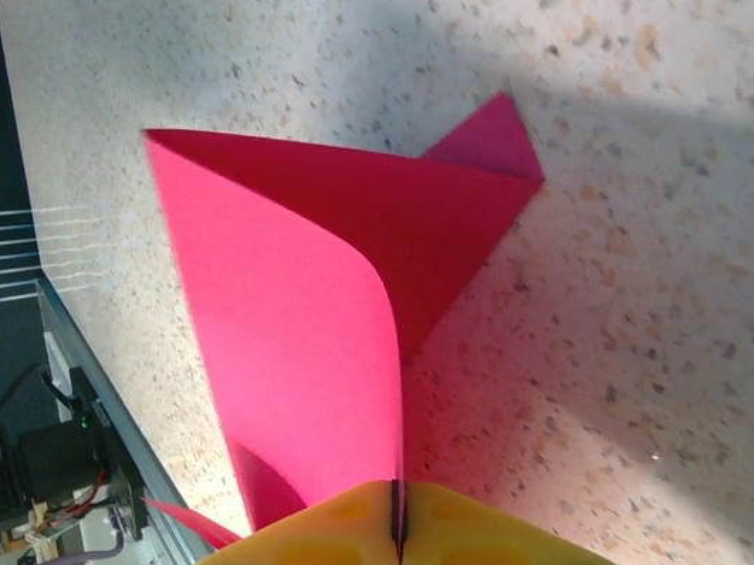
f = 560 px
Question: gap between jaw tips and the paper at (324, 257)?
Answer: 45 millimetres

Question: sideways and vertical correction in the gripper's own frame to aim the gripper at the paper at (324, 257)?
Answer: left 14 millimetres and up 37 millimetres

